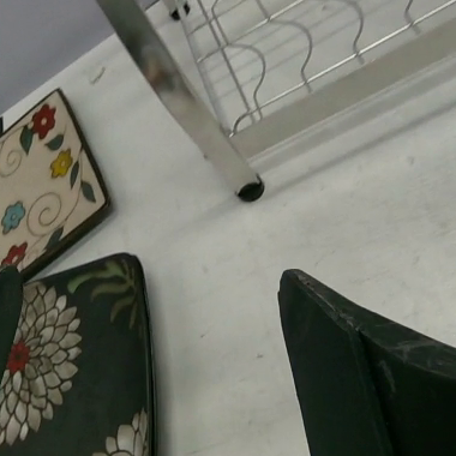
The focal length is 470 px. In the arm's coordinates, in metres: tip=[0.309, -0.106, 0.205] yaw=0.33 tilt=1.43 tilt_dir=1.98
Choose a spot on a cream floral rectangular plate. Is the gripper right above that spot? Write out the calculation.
Cream floral rectangular plate: pixel (31, 193)
Going straight down, the gripper lands at: (306, 387)
Offset right in the picture ≈ -0.264 m
Offset up in the picture ≈ 0.224 m
Picture right, in the arm's axes = (cos(yaw), sin(yaw)) = (cos(0.33), sin(0.33)) = (0.946, 0.324)
Picture up, in the arm's axes = (-sin(yaw), cos(yaw)) = (-0.324, 0.946)
Move = offset right × picture right + offset up × picture up = -0.264 × (0.946, 0.324) + 0.224 × (-0.324, 0.946) = (-0.322, 0.126) m
Target = tip + move = (0.309, -0.106) + (-0.322, 0.126) = (-0.013, 0.020) m
Distance to move = √((-0.322)² + 0.126²) = 0.346 m
Lined up (within 0.02 m)? 0.346 ≥ 0.02, so no
